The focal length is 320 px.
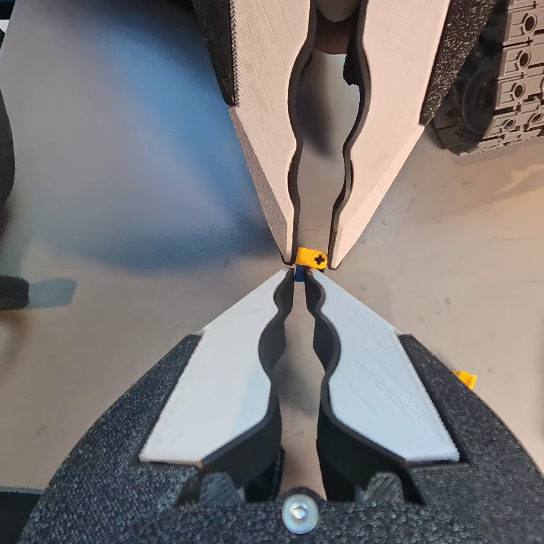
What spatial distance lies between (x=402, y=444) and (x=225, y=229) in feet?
0.45

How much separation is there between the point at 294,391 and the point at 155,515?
0.10 meters

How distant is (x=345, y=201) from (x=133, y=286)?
0.11 m

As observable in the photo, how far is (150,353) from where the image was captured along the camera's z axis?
0.514 ft

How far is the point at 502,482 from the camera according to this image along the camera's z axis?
0.05 meters

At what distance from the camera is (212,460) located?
0.06 metres

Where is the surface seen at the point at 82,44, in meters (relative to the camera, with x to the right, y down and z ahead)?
(-0.107, -0.129, 0.214)

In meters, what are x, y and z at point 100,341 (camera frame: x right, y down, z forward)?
(-0.079, 0.034, 0.159)

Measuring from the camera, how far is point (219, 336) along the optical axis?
9.5 centimetres

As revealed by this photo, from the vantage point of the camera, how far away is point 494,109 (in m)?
0.15

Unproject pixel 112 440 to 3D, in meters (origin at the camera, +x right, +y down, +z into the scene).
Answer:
(-0.032, 0.035, 0.067)

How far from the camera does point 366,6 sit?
103 mm

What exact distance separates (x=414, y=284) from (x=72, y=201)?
0.596 feet

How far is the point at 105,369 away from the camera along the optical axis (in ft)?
0.51

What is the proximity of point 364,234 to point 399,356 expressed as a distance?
102 millimetres

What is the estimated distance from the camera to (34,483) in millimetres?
140

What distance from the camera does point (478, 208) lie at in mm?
177
